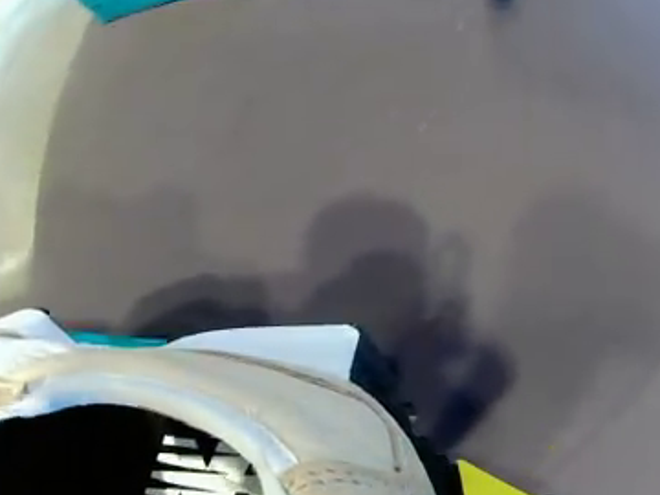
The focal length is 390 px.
Which is farther from the spot the photo was taken from, the spot at pixel <582, 450> or the spot at pixel <528, 72>? spot at pixel <528, 72>
distance from the spot at pixel <528, 72> to the spot at pixel <466, 208> in centimetres? Leave out the unit. 16.9
How far into the scene is the spot at pixel <649, 32>, counting from the camera in centimetres? Leave out the unit. 31.8
How long would a straight line from the spot at pixel <352, 138> to the spot at pixel <582, 450> be in centimetres? Leave out the unit. 38.4
What's the length of the vector from the spot at pixel <422, 303> to the spot at pixel <307, 54> in centimetres? Leave out the unit. 27.7
Find the distance between the spot at pixel <352, 138> and the camera. [centimetres] Leave out the unit. 35.2
